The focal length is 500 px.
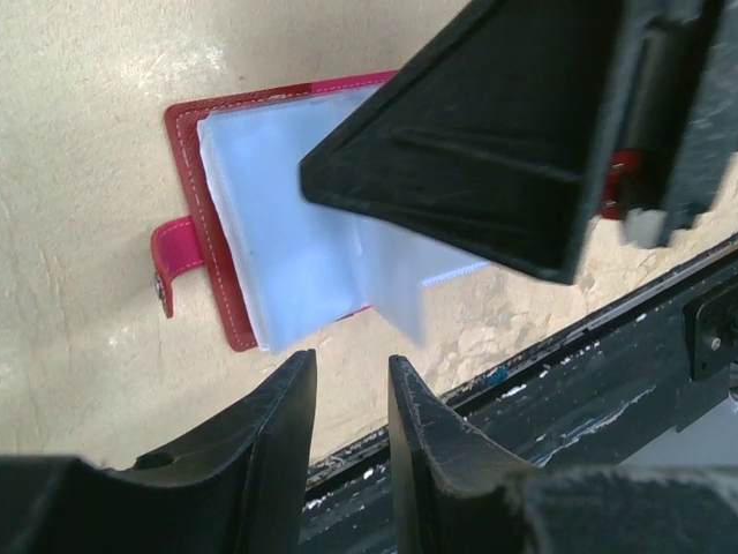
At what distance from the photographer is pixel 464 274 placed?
0.841 feet

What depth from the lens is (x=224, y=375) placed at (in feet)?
0.734

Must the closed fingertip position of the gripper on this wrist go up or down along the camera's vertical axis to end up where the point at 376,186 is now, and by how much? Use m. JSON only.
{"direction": "up", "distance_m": 0.050}

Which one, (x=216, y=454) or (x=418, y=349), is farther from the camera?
(x=418, y=349)

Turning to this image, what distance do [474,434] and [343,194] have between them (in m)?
0.077

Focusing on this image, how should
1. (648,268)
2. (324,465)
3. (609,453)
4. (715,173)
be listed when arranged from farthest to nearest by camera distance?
(609,453) → (648,268) → (324,465) → (715,173)

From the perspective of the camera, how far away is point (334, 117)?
0.665 ft

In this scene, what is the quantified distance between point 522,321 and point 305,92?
0.182 m

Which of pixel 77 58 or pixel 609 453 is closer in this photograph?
pixel 77 58

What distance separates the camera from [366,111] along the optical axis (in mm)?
125

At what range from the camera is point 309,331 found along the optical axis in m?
0.223

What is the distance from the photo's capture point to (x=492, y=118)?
0.114 m

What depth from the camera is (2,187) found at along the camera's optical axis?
17.1 centimetres

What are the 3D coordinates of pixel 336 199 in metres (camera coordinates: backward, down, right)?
(-0.141, -0.022, -0.009)

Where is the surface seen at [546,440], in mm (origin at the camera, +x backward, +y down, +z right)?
(-326, 109, 118)

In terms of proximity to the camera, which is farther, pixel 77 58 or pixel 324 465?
pixel 324 465

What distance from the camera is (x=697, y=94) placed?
91mm

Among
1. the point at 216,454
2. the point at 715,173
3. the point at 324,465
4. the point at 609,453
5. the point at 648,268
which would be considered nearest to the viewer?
the point at 216,454

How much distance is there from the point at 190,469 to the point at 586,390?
32.1 centimetres

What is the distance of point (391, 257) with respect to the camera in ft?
0.736

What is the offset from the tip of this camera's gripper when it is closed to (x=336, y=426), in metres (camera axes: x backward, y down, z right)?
(-0.109, 0.052, -0.012)

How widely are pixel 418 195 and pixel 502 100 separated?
31 millimetres

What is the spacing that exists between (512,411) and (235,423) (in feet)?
0.827

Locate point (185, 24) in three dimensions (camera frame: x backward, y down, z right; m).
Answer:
(-0.181, -0.092, -0.067)

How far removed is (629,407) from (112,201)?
353 millimetres

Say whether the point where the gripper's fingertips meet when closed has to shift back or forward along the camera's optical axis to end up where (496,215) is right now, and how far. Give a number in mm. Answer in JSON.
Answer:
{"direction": "back", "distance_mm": 25}

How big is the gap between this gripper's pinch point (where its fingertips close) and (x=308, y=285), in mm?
76
